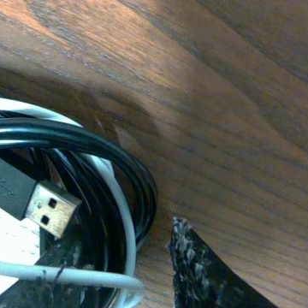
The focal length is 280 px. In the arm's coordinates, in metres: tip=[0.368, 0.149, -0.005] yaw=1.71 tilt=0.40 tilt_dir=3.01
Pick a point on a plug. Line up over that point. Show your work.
Plug: pixel (41, 205)
Going straight down, the gripper lands at: (119, 254)
Error right in the image ≈ -0.025 m
Error up in the image ≈ 0.019 m
Image right, in the arm's axes = (cos(yaw), sin(yaw)) = (cos(1.71), sin(1.71)) = (-0.139, 0.990)
Image up, in the arm's axes = (-sin(yaw), cos(yaw)) = (-0.990, -0.139)
Move = error right * image right + error up * image up = -0.025 * (-0.139, 0.990) + 0.019 * (-0.990, -0.139) = (-0.015, -0.027) m
New position = tip + move = (0.368, 0.149) + (-0.015, -0.027) = (0.353, 0.122) m
Distance to move = sqrt((-0.015)^2 + (-0.027)^2) = 0.031 m
Lined up already (within 0.02 m)? 0.031 >= 0.02, so no
